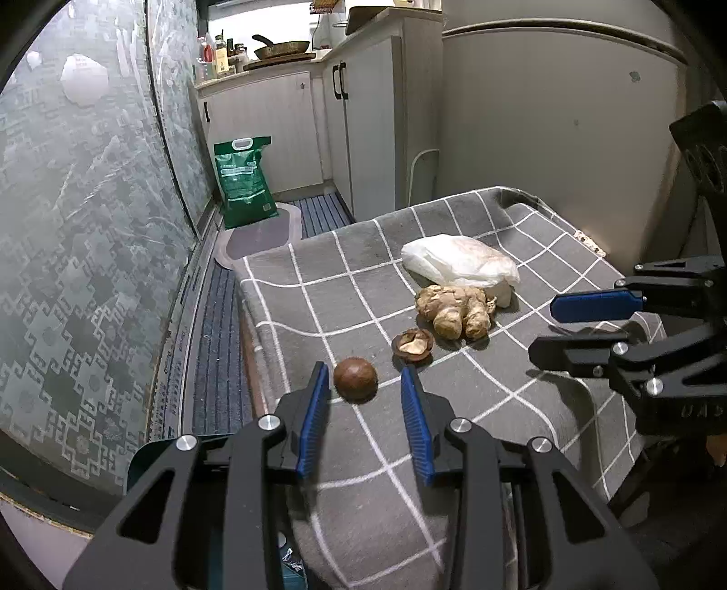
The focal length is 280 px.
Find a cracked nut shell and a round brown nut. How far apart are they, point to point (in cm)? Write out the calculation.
Cracked nut shell: at (412, 343), depth ~ 14.0 cm
Round brown nut: at (356, 379), depth ~ 12.0 cm
Gap in the image plane ~ 3.1 cm
Depth gap = 14.0 - 12.0 = 2.0 cm
Total distance = sqrt(gap in the image plane**2 + depth gap**2) = sqrt(3.1**2 + 2.0**2) = 3.7 cm
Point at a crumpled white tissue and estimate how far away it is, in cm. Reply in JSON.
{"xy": [459, 265], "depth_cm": 16.2}
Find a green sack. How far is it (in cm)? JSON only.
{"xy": [243, 181], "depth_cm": 111.1}
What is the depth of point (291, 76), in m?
0.925
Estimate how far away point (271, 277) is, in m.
0.170
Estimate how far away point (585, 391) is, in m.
0.097
